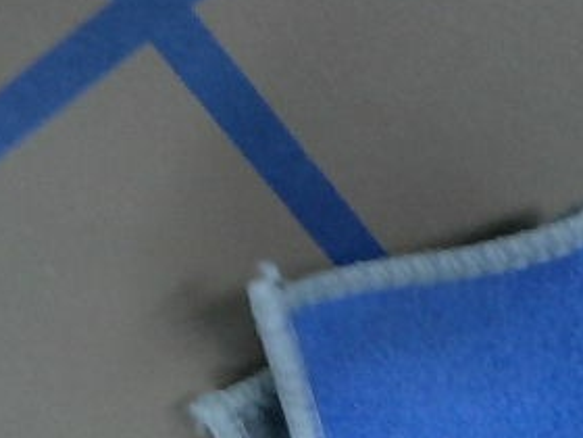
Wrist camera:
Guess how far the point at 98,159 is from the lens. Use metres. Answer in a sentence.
The z-distance from the camera to the point at 98,159 is 0.185 metres.
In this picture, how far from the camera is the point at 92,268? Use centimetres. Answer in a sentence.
The distance between the lens and the point at 92,268 is 19.1 centimetres.
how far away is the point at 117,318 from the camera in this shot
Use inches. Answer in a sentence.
The z-distance from the camera to the point at 117,318 is 7.7 inches.
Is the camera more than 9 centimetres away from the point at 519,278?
yes
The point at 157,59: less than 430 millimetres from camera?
yes
